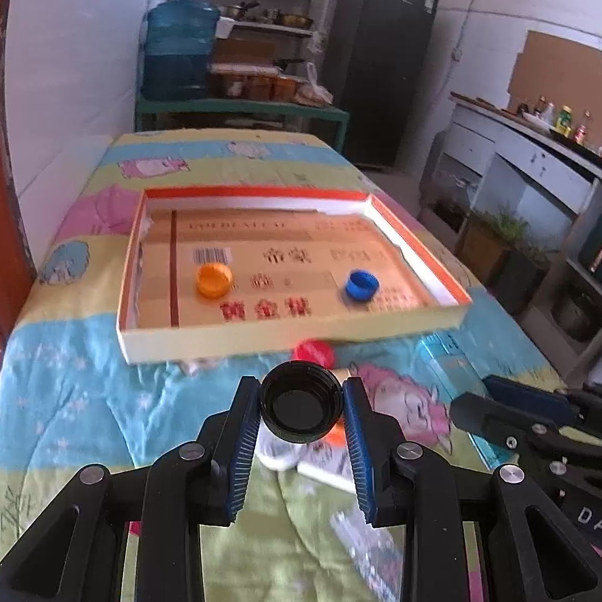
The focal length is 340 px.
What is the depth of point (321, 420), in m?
0.12
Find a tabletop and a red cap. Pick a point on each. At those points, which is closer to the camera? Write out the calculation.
Tabletop: pixel (90, 388), depth ≈ 19.1 cm
Red cap: pixel (314, 351), depth ≈ 24.0 cm
Comparison: 19.1 < 24.0
Answer: tabletop
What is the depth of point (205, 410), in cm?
20.1
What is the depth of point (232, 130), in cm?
73.2
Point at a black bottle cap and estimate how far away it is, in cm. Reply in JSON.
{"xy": [303, 404], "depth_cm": 11.7}
